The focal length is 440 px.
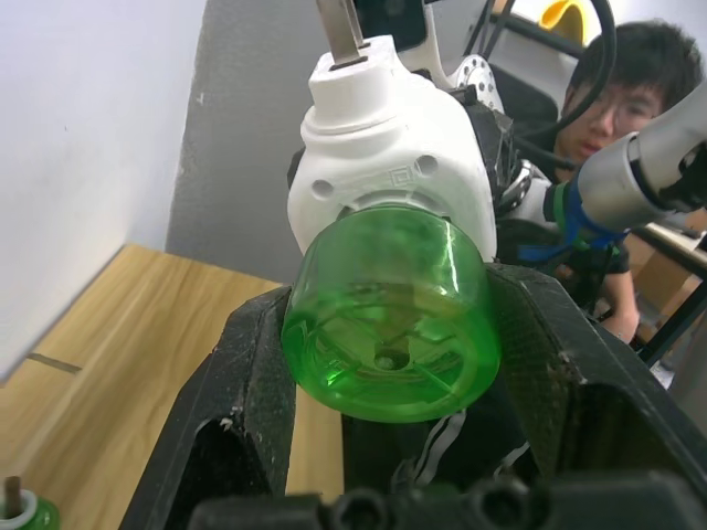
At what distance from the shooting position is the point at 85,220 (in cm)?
40.7

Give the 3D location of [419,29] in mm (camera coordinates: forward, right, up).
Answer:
(151, 24, 83)

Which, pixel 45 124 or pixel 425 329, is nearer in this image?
pixel 425 329

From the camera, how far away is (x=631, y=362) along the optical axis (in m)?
0.064

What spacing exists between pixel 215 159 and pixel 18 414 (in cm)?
46.0

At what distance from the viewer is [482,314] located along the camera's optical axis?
0.085 meters

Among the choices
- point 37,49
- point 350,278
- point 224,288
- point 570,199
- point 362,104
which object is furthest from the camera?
point 224,288

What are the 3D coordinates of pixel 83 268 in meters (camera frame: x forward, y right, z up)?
(0.435, -0.271, -0.005)

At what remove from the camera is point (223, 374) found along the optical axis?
6.8 centimetres

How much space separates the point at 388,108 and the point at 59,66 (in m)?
0.292

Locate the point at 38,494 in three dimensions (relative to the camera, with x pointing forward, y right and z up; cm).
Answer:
(27.6, -20.2, -14.8)

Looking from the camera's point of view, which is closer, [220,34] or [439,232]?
[439,232]

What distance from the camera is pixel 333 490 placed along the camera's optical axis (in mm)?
349

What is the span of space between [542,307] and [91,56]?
387mm

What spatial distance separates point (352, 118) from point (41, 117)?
28.3 cm

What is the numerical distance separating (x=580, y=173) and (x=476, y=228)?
257 mm

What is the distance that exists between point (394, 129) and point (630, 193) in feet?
0.827

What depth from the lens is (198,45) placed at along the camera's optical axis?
59.0cm

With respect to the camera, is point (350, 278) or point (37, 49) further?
point (37, 49)

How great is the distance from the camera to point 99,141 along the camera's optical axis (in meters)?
0.390

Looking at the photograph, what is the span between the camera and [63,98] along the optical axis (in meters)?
0.311

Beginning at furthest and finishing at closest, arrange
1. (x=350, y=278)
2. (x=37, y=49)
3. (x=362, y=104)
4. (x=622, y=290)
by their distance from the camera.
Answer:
(x=622, y=290) > (x=37, y=49) > (x=362, y=104) > (x=350, y=278)

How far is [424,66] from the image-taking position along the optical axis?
165 mm
